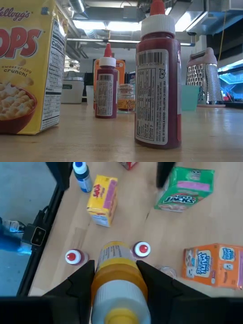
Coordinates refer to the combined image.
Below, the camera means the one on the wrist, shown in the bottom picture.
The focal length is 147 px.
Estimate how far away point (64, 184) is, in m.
0.12
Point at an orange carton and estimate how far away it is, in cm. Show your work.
Location: (211, 265)
Endpoints: (211, 286), (215, 243)
Size in pixels = √((215 - 211)² + (286 - 243)²) = 43 px
Physical size ≈ 7.1 cm
Distance = focal length · physical size / size in pixels = 147 · 7.1 / 43 = 24.3 cm
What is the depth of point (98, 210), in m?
0.26
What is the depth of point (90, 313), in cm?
8.5
